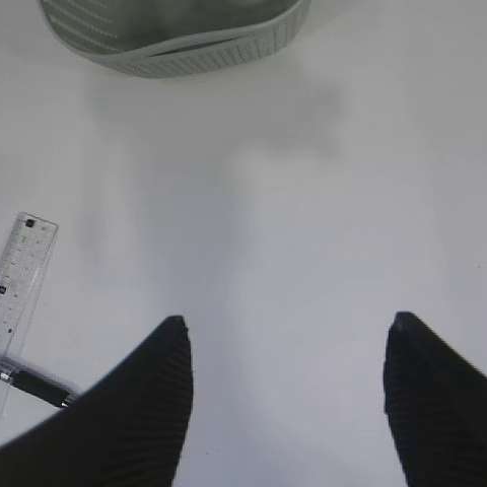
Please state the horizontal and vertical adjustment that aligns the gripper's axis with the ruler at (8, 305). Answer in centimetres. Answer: Move 19.1 cm left and 12.6 cm down.
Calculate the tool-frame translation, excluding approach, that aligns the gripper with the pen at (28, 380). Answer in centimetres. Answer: It's 17.4 cm left and 17.1 cm down.
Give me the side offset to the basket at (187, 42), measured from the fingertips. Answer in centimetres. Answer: Should be 4.4 cm left.
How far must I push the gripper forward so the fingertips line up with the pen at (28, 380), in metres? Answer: I'd say 0.178 m.
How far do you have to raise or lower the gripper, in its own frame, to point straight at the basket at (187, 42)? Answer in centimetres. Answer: Go 5.3 cm up.
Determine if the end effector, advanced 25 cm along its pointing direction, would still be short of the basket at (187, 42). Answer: no
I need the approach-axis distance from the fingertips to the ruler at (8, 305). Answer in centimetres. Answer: Roughly 20.5 cm.
